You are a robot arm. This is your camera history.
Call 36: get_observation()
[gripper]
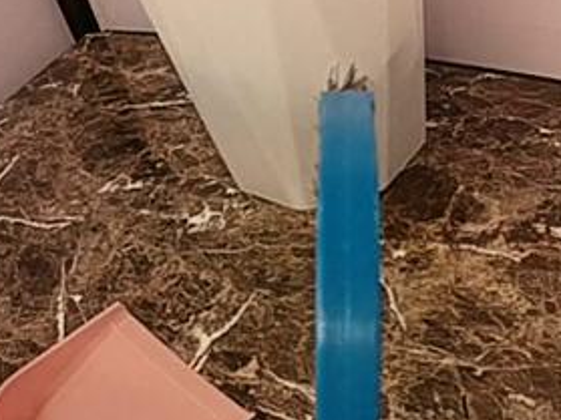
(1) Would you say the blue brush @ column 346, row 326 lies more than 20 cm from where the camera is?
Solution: no
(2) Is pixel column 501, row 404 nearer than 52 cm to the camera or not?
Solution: yes
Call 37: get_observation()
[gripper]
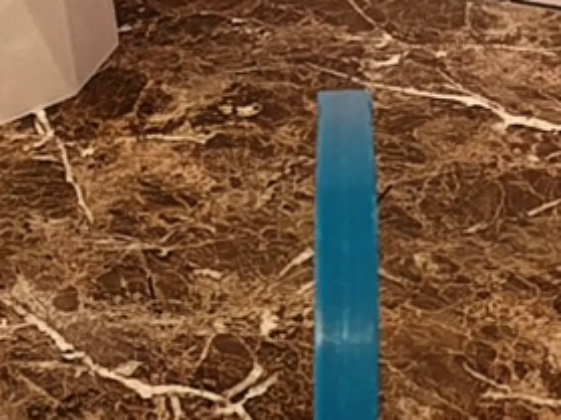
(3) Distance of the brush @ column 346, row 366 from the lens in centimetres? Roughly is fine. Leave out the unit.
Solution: 8
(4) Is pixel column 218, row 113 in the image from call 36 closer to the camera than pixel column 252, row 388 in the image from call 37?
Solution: no
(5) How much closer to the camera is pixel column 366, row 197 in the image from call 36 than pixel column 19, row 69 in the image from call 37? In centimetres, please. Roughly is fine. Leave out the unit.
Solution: 36
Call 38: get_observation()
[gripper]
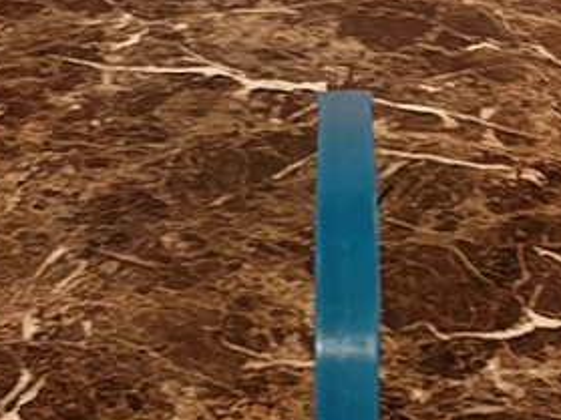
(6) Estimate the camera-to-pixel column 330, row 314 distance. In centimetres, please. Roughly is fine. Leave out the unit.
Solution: 8
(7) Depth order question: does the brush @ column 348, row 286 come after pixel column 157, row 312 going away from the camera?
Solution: no
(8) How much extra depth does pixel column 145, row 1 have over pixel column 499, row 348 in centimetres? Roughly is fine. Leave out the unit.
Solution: 16
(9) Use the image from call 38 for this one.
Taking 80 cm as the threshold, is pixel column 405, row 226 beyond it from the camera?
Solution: no
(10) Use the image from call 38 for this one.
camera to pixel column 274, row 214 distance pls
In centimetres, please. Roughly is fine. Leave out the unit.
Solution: 38
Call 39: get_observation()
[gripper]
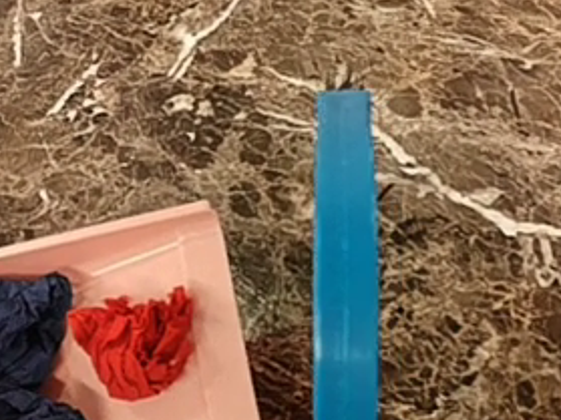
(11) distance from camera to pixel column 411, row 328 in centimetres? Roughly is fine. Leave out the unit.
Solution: 26
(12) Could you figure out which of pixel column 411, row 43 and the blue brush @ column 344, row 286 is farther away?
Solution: pixel column 411, row 43
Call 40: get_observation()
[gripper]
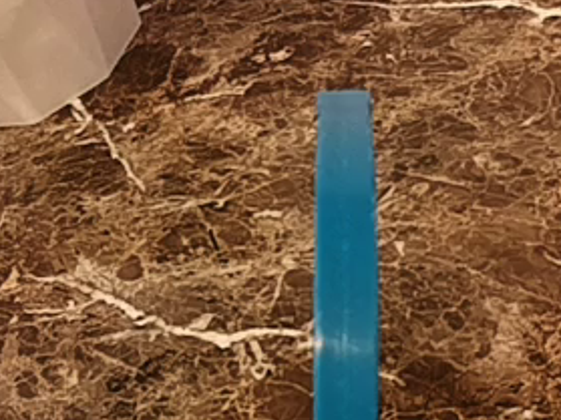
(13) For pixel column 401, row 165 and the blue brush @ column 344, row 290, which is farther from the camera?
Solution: pixel column 401, row 165
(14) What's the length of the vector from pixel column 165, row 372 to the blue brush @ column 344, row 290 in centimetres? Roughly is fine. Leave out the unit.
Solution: 26
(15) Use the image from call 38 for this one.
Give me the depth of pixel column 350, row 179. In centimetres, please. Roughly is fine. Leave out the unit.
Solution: 9
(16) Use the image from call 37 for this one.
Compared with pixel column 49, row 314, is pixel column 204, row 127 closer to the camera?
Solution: no
